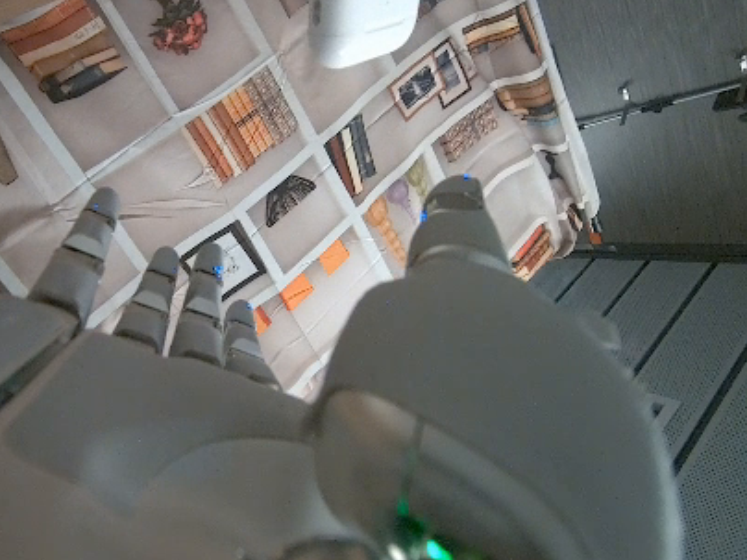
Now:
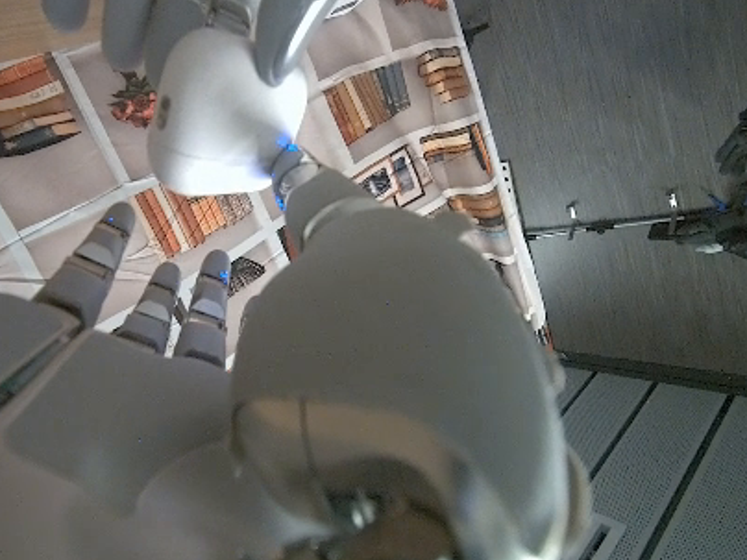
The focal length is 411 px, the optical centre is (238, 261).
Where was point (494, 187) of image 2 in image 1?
[544, 72]
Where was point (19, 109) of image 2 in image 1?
[68, 52]
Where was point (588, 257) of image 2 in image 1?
[643, 141]
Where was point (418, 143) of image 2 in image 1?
[461, 34]
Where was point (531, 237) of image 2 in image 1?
[580, 126]
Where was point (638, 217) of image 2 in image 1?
[702, 88]
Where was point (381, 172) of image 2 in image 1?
[425, 71]
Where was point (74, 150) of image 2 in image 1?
[123, 86]
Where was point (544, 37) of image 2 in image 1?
out of view
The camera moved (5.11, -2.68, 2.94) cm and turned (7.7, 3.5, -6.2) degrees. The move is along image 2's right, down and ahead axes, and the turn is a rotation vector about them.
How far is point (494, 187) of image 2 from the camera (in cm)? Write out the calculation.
Same point in image 1: (544, 72)
Lens distortion: small, but non-square pixels can throw off triangulation
Depth by eye ≈ 90.1 cm
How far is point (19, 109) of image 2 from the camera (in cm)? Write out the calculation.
Same point in image 1: (68, 52)
Lens distortion: small, but non-square pixels can throw off triangulation
Depth by eye ≈ 54.8 cm
